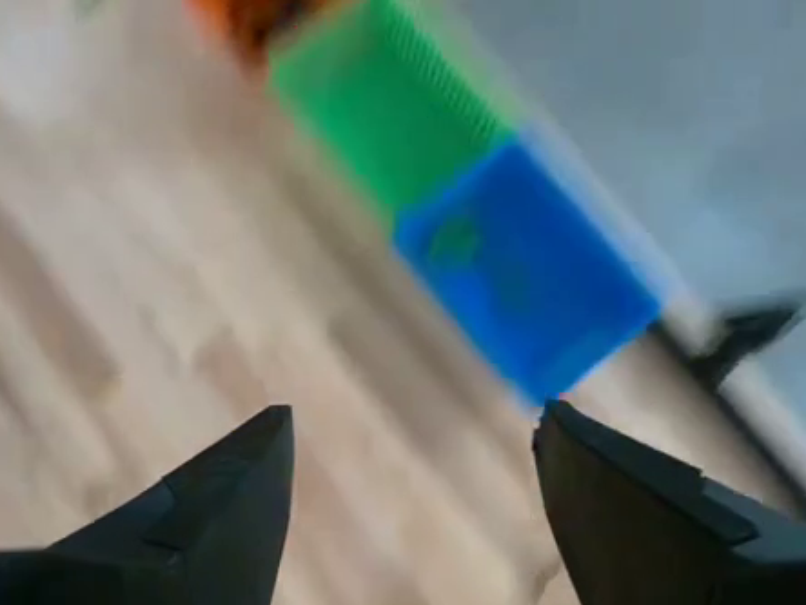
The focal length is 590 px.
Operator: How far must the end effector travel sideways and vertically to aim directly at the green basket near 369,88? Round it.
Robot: left by 1 cm, up by 7 cm
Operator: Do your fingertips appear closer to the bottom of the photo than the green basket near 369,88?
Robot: yes
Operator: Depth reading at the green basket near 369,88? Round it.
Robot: approx. 46 cm
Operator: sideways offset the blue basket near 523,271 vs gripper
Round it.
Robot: right by 10 cm
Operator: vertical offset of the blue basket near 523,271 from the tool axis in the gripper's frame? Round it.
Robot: down by 6 cm
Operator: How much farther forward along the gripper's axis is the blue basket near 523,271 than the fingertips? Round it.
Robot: approx. 33 cm
